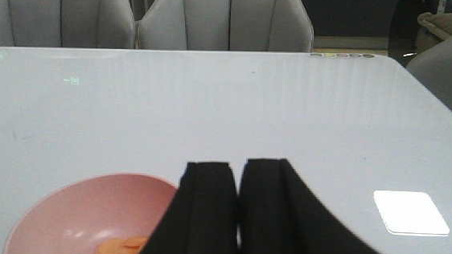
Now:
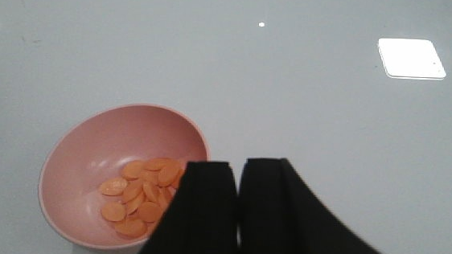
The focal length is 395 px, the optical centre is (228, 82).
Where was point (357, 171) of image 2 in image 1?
hidden
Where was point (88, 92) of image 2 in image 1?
[70, 180]
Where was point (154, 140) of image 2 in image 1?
[135, 215]
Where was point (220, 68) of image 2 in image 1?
[208, 159]
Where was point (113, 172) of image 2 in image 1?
[87, 250]
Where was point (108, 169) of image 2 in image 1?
[81, 247]
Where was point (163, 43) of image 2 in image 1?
[152, 139]
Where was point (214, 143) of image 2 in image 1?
hidden
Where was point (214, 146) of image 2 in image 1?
hidden
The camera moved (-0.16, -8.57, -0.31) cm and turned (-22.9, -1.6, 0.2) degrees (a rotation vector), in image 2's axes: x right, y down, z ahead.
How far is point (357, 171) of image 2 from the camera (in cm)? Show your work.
Same point in image 1: hidden, so can't triangulate
Estimated depth ≈ 38.7 cm
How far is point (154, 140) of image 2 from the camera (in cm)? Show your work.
Same point in image 1: (135, 215)
Lens distortion: small
Corrected for the turn = (135, 215) rotated by (22.9, 1.6, -0.2) degrees = (151, 52)
Shift in y = 52 - 140 = -88 px
Pixels from centre = 52 - 82 = -30 px
Depth = (focal length · move down - pixels from centre · move ahead) / shift = (395 · (-8.57) - (-30) · (-0.31)) / (-88) = (-3385.15 - 9.3) / (-88) = -3394.45 / (-88) = 38.6 cm
